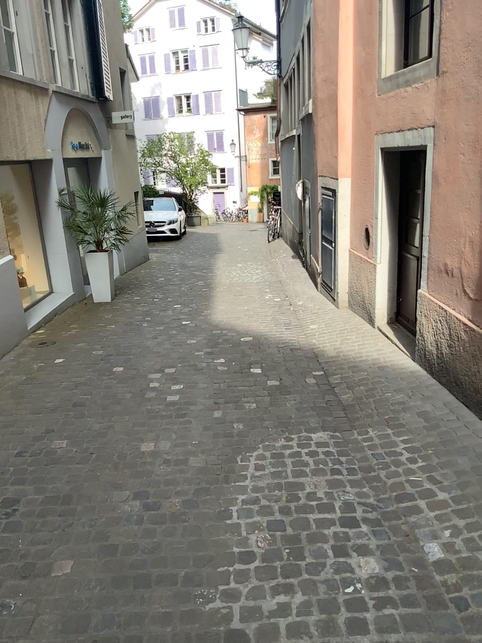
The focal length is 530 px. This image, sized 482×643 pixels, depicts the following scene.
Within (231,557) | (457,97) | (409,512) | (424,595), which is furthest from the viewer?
(457,97)

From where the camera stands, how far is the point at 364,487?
270cm

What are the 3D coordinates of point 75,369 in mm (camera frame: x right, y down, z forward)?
(-1405, 468, 4551)

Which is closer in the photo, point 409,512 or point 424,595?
point 424,595

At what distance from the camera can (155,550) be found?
7.58ft

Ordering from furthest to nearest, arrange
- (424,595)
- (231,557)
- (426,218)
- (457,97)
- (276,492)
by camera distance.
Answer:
(426,218)
(457,97)
(276,492)
(231,557)
(424,595)

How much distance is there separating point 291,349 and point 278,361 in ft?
1.14

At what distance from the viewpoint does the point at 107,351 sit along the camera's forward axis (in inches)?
197

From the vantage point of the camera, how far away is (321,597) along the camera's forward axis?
2.02m

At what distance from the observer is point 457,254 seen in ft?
11.1

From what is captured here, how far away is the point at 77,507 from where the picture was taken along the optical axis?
103 inches

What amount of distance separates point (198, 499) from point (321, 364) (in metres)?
2.09

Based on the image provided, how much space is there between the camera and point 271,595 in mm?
2047

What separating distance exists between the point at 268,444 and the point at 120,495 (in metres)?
0.92

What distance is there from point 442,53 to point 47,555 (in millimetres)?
3571

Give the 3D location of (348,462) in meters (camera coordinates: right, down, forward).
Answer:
(0.60, 0.82, 2.94)

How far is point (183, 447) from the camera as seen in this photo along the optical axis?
3189mm

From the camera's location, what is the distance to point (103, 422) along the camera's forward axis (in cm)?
354

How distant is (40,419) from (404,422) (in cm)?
239

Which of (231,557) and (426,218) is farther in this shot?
(426,218)

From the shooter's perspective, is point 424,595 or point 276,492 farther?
point 276,492

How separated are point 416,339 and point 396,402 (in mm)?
753

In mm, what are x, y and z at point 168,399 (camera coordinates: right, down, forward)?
(-524, 620, 3896)
